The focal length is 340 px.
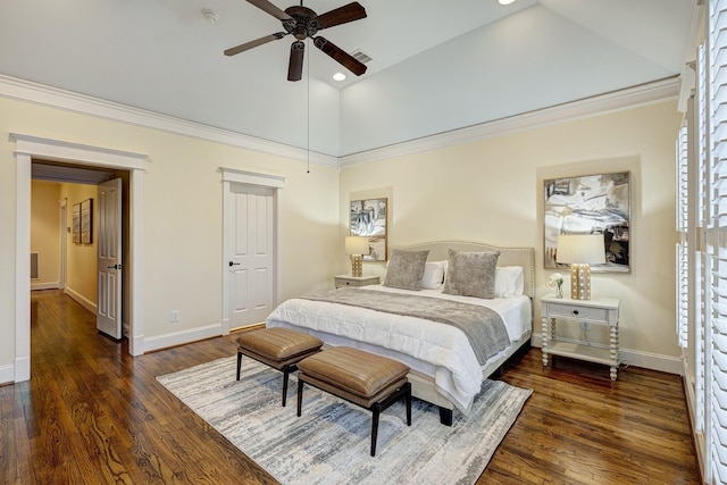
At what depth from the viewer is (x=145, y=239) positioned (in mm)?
3992

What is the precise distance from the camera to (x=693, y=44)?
2279 mm

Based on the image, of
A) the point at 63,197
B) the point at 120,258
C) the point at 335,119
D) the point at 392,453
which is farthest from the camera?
the point at 63,197

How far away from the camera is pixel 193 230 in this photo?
14.4 feet

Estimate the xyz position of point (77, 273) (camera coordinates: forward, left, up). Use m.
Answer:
(7.13, 5.98, -0.64)

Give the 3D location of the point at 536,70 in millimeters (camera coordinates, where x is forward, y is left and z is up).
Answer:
(3541, -1800, 1783)

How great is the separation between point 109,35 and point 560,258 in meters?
4.77

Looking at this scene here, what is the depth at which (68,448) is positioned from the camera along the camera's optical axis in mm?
2174

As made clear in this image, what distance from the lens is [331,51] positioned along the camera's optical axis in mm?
2736

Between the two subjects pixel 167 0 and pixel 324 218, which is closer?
pixel 167 0

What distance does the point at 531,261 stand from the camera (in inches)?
158

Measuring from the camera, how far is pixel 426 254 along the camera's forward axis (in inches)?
173

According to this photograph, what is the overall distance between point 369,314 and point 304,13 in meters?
2.36

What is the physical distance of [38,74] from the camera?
3.20 m

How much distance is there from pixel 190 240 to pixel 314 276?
2.15 meters

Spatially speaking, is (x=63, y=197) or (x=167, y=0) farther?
(x=63, y=197)

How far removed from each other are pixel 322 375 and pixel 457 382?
0.92 metres

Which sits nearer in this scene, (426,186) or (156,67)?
(156,67)

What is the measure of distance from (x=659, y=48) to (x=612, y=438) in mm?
3128

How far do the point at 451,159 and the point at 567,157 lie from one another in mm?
1433

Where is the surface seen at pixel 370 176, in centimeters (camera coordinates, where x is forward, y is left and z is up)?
(577, -12, 111)

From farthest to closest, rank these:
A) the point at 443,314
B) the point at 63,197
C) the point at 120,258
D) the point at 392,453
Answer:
the point at 63,197, the point at 120,258, the point at 443,314, the point at 392,453

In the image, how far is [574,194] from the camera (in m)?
3.73
